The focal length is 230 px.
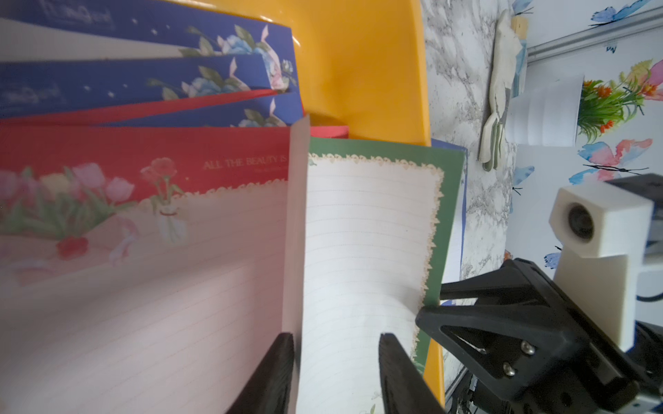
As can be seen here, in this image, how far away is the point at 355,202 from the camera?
0.12m

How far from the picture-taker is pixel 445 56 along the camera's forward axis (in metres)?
0.29

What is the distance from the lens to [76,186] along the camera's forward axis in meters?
0.09

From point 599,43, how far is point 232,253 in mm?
942

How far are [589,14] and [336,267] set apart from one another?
0.84m

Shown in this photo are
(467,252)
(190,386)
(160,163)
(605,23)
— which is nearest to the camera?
(160,163)

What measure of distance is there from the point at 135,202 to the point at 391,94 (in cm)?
14.1

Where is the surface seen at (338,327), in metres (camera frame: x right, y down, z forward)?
(0.002, 0.063, 0.134)

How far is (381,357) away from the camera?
90mm

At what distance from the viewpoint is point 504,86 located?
1.490ft

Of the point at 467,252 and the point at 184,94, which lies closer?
the point at 184,94

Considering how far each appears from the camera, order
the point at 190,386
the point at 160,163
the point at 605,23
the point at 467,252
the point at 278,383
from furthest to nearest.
1. the point at 605,23
2. the point at 467,252
3. the point at 190,386
4. the point at 160,163
5. the point at 278,383

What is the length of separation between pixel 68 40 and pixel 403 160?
141 mm

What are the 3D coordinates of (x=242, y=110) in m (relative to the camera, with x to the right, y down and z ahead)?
(-0.049, -0.051, 0.124)

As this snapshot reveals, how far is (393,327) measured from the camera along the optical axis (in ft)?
0.50

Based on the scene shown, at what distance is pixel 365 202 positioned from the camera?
12.7cm

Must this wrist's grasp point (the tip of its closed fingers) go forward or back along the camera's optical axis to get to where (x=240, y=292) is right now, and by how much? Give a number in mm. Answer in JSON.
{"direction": "forward", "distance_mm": 39}

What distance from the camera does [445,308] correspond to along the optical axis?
14.8 cm

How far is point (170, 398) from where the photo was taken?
4.56 inches

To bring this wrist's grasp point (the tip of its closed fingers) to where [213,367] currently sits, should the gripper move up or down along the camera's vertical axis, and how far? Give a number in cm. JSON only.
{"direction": "down", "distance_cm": 3.1}

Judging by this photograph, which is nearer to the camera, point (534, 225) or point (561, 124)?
point (561, 124)

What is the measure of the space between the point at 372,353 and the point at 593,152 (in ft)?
2.66

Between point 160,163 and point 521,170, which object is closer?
point 160,163

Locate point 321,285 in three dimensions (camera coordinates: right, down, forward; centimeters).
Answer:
(-0.7, 3.7, 12.3)

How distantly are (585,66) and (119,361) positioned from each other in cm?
98.6

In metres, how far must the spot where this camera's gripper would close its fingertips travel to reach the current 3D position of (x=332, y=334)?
0.04

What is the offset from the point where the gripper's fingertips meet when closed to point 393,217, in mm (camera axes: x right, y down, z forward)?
(34, -47, 38)
